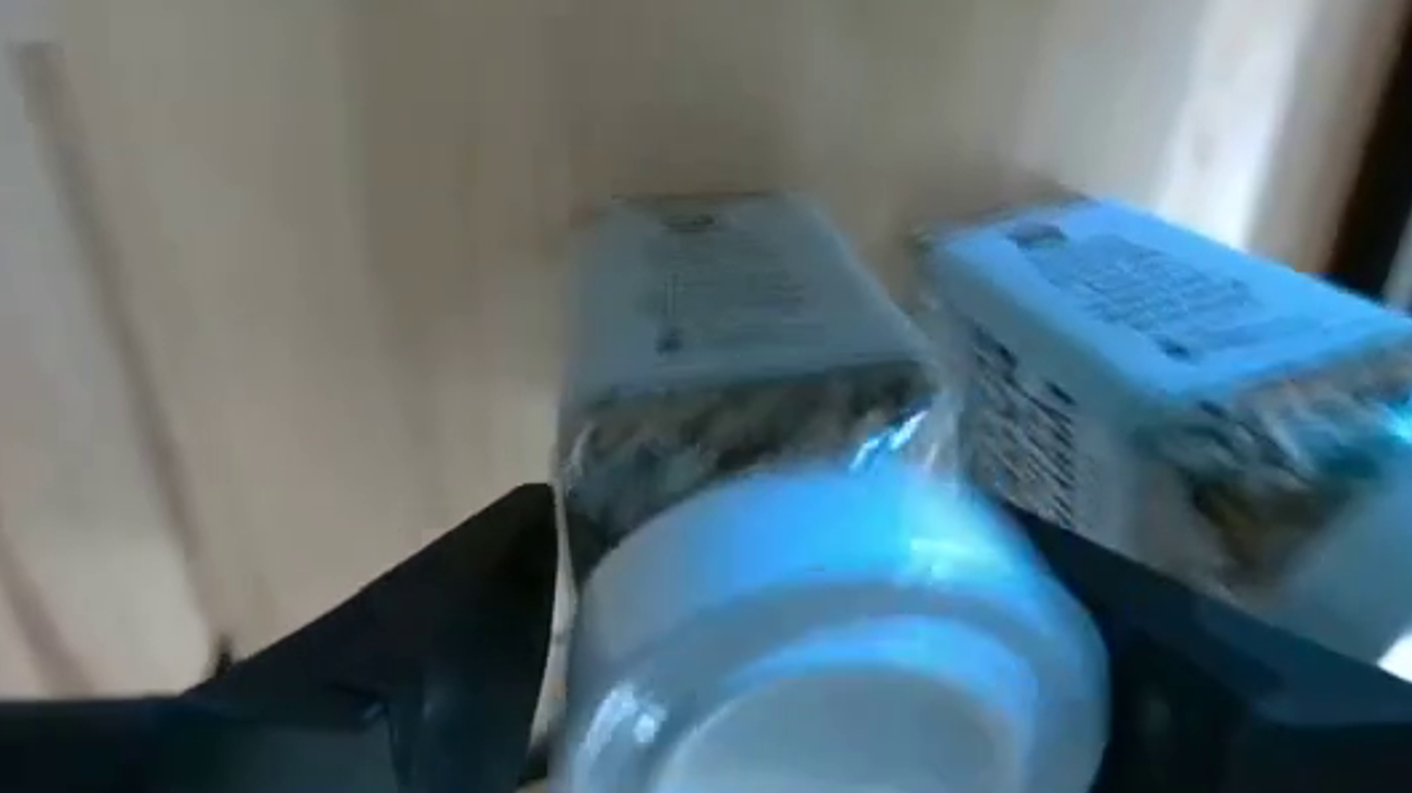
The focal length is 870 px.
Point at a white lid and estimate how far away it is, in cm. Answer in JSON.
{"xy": [842, 658], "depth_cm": 6.5}
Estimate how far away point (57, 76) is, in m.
0.17
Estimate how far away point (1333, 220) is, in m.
0.24
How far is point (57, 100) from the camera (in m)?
0.17
